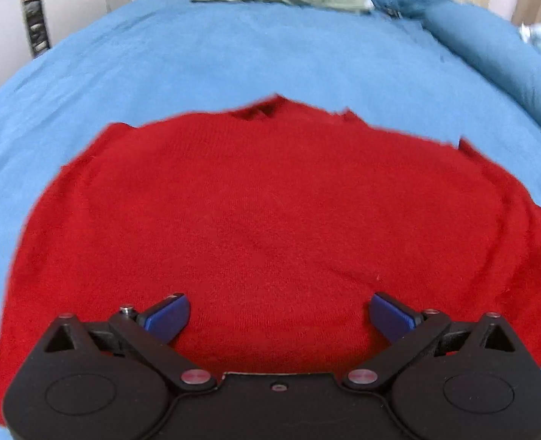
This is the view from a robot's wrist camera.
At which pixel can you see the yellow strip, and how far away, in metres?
I'd need a view that shows the yellow strip, and this one doesn't.
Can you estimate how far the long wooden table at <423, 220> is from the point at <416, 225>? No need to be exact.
The camera can't see the long wooden table from here.
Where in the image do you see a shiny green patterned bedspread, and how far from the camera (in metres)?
This image doesn't seem to have a shiny green patterned bedspread in it.
